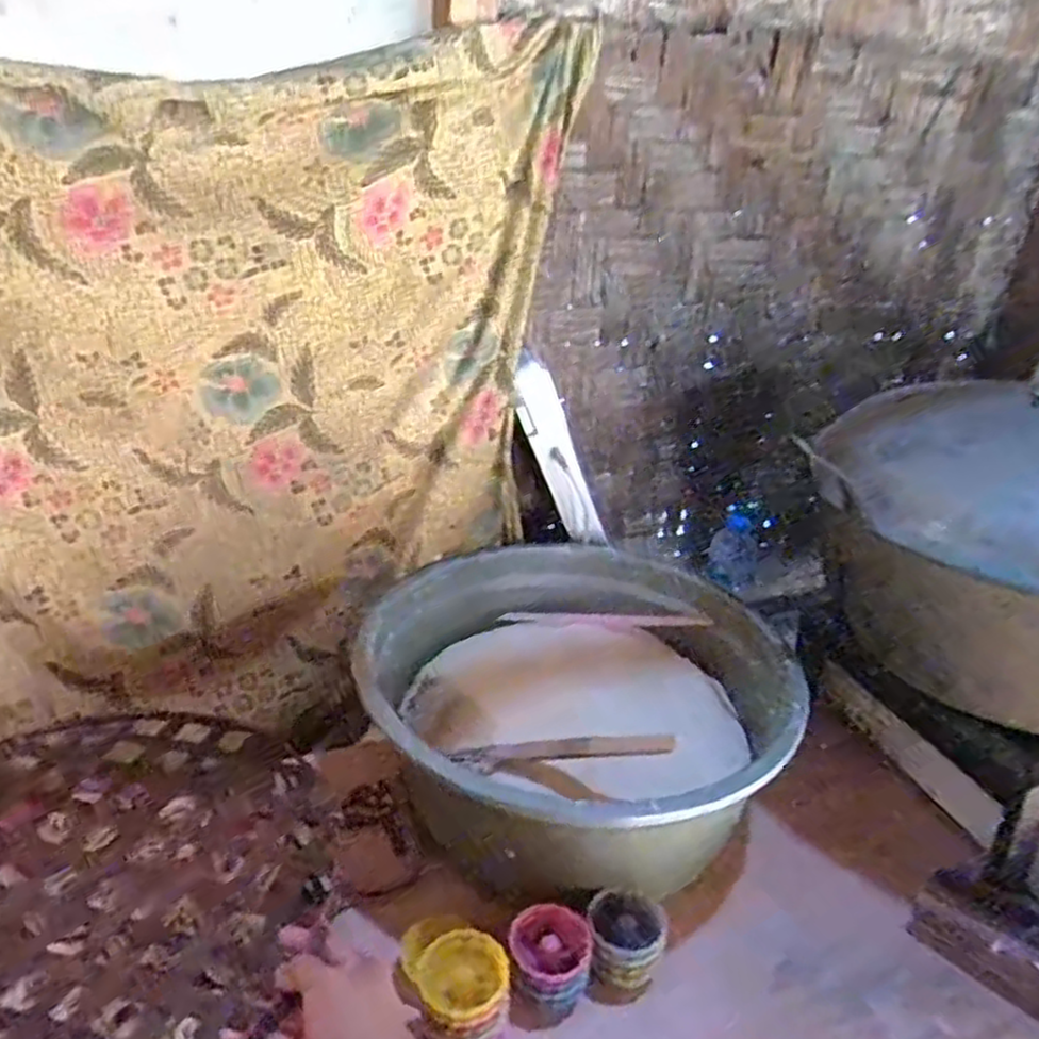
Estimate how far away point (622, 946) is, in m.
0.629
